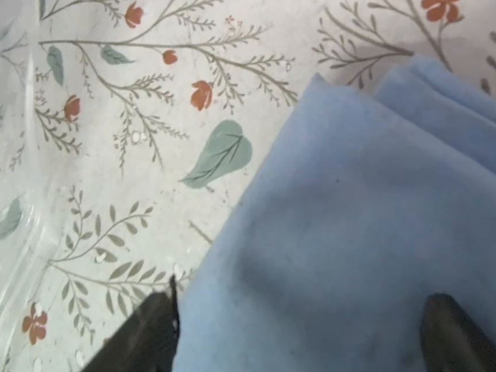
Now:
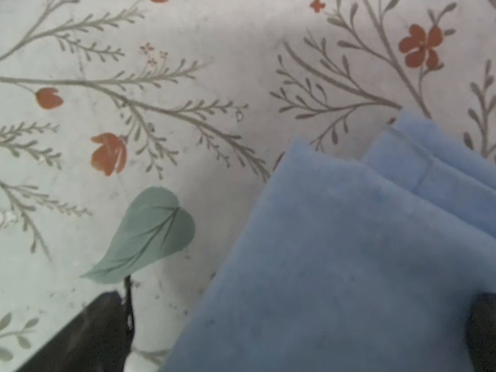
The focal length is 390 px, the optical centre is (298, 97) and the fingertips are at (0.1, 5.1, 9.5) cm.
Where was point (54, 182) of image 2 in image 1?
[168, 114]
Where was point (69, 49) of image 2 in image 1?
[183, 23]
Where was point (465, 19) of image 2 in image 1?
out of view
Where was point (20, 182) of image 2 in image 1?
[150, 114]
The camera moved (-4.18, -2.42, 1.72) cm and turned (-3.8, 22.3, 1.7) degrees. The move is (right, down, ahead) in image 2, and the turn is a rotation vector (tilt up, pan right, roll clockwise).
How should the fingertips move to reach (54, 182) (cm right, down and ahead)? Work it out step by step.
Match in image 1: (168, 114)
Lens distortion: small
Without the rotation = (168, 114) rotated by (3.8, -22.3, -1.7) degrees = (-37, 96)
Parallax in x = -37 - 54 = -91 px
Pixels from centre = -37 - 298 = -335 px
Depth = (focal length · move right - pixels from centre · move ahead) / parallax = (390 · (-4.18) - (-335) · 1.72) / (-91) = (-1630.2 - (-576.2)) / (-91) = -1054 / (-91) = 11.6 cm
Right of the camera = (x - centre x) · depth / focal length = (54 - 298) · 11.6 / 390 = -7.3 cm
Down from the camera = (y - centre y) · depth / focal length = (182 - 97) · 11.6 / 390 = 2.5 cm
Offset = (right, down, depth) - fingertips = (-7.3, 2.5, 11.6) - (0.1, 5.1, 9.5) = (-7.4, -2.6, 2.1) cm
Between the fingers? no
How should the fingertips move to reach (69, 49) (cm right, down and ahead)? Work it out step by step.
Match in image 1: (183, 23)
Lens distortion: small
Without the rotation = (183, 23) rotated by (3.8, -22.3, -1.7) degrees = (-22, -18)
Parallax in x = -22 - 69 = -91 px
Pixels from centre = -22 - 298 = -320 px
Depth = (focal length · move right - pixels from centre · move ahead) / parallax = (390 · (-4.18) - (-320) · 1.72) / (-91) = (-1630.2 - (-550.4)) / (-91) = -1079.8 / (-91) = 11.9 cm
Right of the camera ≈ -7.0 cm
Down from the camera ≈ -1.3 cm
Offset = (right, down, depth) - fingertips = (-7.0, -1.3, 11.9) - (0.1, 5.1, 9.5) = (-7.1, -6.4, 2.4) cm
Between the fingers? no
